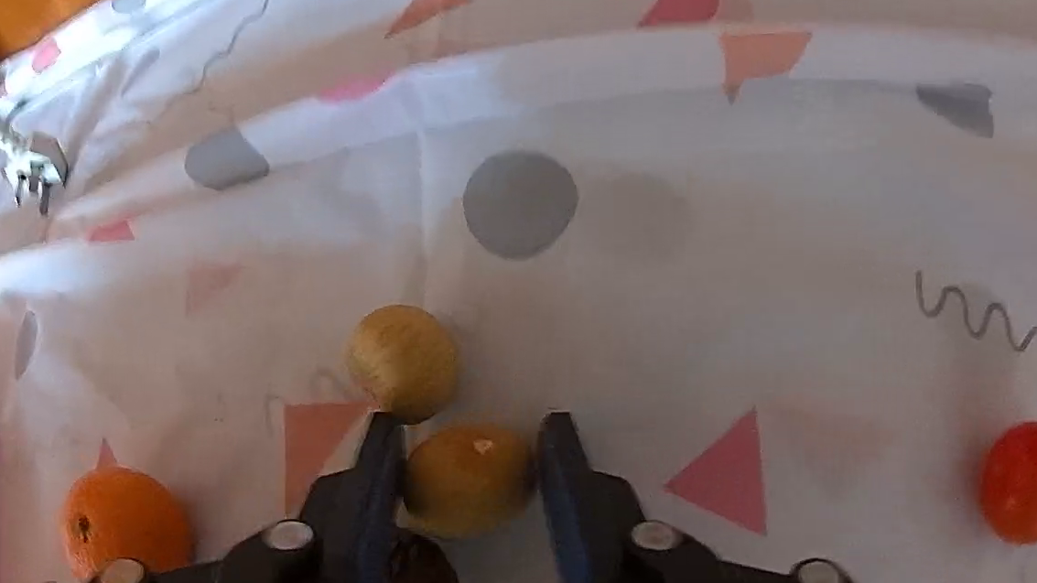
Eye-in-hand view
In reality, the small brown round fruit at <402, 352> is 27 mm wide.
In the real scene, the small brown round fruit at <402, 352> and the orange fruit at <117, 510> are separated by 87 mm, point to point.
